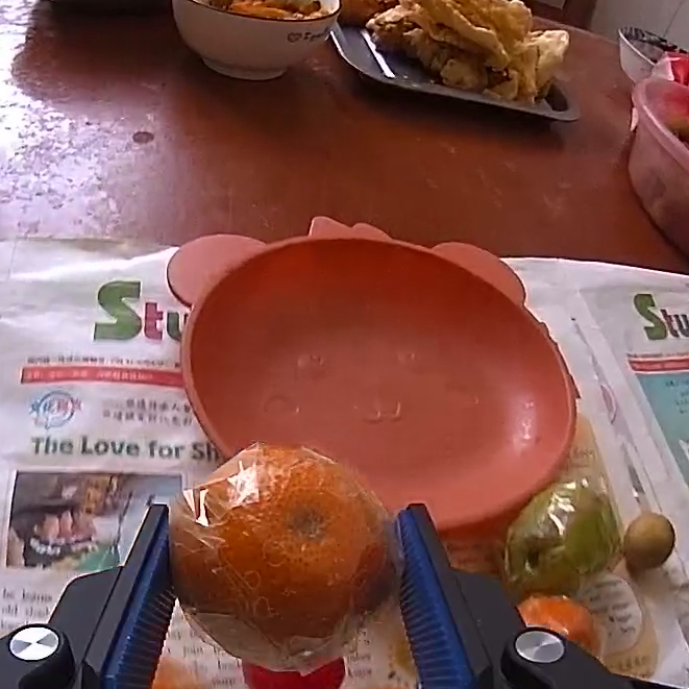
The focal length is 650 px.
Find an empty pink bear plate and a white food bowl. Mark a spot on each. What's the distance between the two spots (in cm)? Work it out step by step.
Empty pink bear plate: pixel (378, 385), depth ≈ 26.1 cm
White food bowl: pixel (259, 20), depth ≈ 34.7 cm
Gap in the image plane ≈ 22.4 cm
Depth gap = 34.7 - 26.1 = 8.6 cm
Straight-line distance = √(gap in the image plane² + depth gap²) = √(22.4² + 8.6²) = 24.0 cm
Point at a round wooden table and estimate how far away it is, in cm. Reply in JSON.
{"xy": [97, 145], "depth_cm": 33.3}
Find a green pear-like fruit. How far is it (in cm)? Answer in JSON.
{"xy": [561, 541], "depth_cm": 19.4}
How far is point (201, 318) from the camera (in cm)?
23.5
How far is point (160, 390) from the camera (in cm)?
24.1
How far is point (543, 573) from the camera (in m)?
0.196
